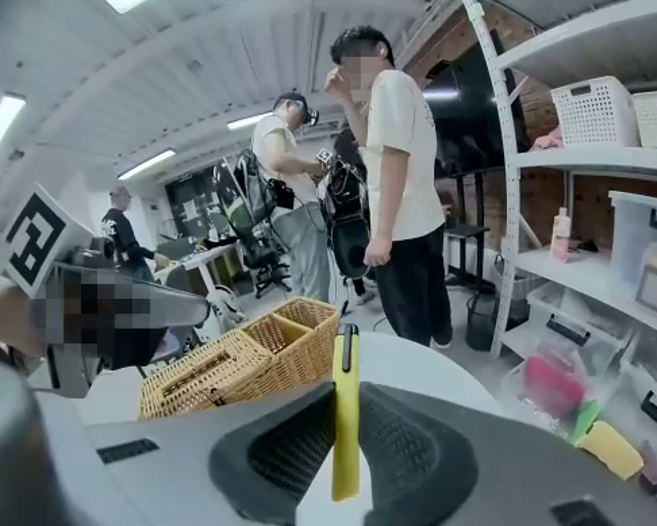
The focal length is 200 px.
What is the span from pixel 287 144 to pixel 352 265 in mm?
876

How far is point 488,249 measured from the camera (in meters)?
1.51

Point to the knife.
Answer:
(346, 407)

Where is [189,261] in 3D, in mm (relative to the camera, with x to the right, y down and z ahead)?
(-1412, -43, 1926)

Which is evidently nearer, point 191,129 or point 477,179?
point 477,179

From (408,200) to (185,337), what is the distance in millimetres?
1327

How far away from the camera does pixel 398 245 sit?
28.15 inches

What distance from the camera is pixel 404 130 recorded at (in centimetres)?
57.0

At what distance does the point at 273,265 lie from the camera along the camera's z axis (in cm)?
296.0

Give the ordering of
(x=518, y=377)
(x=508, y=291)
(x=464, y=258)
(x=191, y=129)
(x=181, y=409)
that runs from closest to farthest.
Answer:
1. (x=181, y=409)
2. (x=518, y=377)
3. (x=508, y=291)
4. (x=464, y=258)
5. (x=191, y=129)

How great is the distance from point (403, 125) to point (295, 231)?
0.77 metres

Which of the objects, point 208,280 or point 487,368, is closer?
point 487,368

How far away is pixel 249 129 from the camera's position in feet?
12.26

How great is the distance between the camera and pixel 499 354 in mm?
893

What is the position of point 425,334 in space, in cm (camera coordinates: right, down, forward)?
(43.7, 32.1, 82.7)

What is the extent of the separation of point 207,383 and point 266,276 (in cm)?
305.6

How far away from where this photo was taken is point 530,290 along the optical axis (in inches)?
33.21

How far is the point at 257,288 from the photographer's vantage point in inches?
116.79
